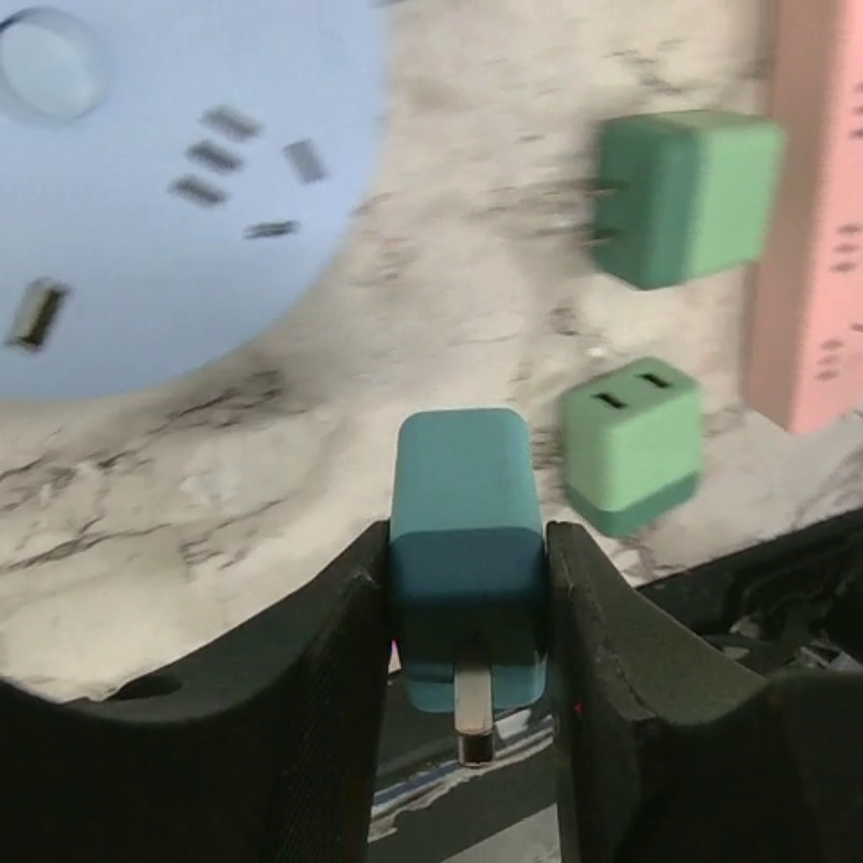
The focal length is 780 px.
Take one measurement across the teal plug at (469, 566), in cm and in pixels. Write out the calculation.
Actual span ≈ 6.4 cm
Edges: (469, 410), (469, 763)
Apparent span = 763 - 410 = 353 px
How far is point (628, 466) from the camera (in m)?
0.238
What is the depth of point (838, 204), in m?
0.230
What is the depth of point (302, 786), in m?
0.080
